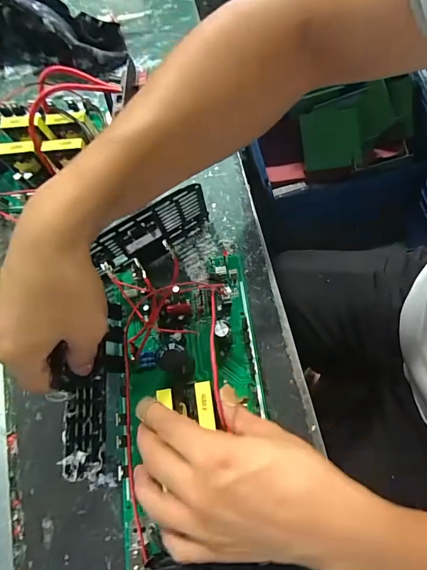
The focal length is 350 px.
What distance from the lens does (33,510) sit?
31.4 centimetres

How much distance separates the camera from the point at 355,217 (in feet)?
3.56

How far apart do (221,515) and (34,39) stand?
546mm

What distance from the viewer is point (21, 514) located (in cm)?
31.6

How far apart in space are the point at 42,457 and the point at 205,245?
0.25m

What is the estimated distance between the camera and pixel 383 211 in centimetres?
106.5

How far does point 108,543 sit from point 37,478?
0.275 feet

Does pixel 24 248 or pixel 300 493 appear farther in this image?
pixel 24 248

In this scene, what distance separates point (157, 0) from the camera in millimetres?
510

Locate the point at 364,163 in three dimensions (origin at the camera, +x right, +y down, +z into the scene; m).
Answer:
(0.456, -0.351, 1.017)

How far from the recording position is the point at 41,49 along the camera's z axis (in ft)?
1.57

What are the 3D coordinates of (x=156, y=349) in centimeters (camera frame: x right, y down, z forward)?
(-4.9, 6.3, 34.2)

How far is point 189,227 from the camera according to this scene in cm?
38.5

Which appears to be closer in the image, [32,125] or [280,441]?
[280,441]

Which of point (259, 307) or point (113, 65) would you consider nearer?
point (259, 307)

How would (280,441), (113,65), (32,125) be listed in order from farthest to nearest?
1. (113,65)
2. (32,125)
3. (280,441)

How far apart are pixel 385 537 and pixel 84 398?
0.23 meters

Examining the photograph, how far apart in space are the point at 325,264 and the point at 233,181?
0.23 metres

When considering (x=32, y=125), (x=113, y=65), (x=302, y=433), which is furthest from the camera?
(x=113, y=65)

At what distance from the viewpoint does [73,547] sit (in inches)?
11.73

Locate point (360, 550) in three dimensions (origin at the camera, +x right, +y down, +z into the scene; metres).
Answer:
(0.082, 0.148, 0.178)

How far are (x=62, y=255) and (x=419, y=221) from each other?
1115 mm

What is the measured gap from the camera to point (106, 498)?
307mm
